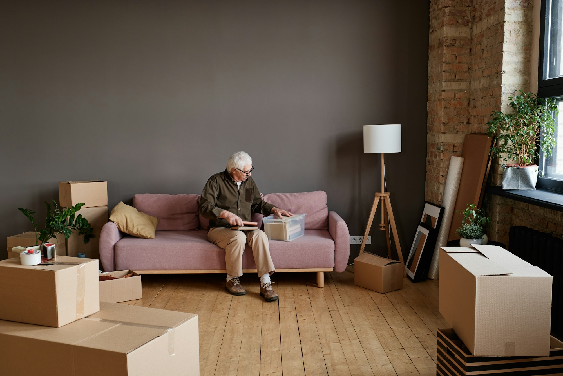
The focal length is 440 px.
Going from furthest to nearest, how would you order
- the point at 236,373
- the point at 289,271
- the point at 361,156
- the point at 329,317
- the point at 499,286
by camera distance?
the point at 361,156 → the point at 289,271 → the point at 329,317 → the point at 236,373 → the point at 499,286

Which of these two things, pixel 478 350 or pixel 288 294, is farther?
pixel 288 294

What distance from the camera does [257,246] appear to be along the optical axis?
149 inches

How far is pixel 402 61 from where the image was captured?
4.57m

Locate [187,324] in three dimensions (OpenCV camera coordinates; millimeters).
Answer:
(-413, 595, 1919)

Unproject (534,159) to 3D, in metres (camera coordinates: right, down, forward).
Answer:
(2.04, -0.23, 3.54)

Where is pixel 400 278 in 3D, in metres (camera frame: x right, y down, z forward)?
(1.06, 0.80, 3.89)

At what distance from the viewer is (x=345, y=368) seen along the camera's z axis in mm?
2518

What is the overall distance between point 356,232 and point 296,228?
102 centimetres

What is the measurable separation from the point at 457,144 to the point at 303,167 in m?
1.54

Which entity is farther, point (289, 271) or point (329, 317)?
point (289, 271)

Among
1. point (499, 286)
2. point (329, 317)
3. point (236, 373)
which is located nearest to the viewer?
point (499, 286)

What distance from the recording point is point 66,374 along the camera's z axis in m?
1.68

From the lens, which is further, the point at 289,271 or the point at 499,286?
the point at 289,271

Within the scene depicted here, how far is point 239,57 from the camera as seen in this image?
180 inches

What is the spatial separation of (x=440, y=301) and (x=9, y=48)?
469cm

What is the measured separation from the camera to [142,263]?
3.87 m

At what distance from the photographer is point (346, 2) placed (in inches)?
178

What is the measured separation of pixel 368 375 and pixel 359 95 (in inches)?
118

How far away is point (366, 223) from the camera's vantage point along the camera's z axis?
475cm

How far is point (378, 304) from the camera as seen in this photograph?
353 cm

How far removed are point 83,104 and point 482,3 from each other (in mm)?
3997

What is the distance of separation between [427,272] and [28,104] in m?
4.37
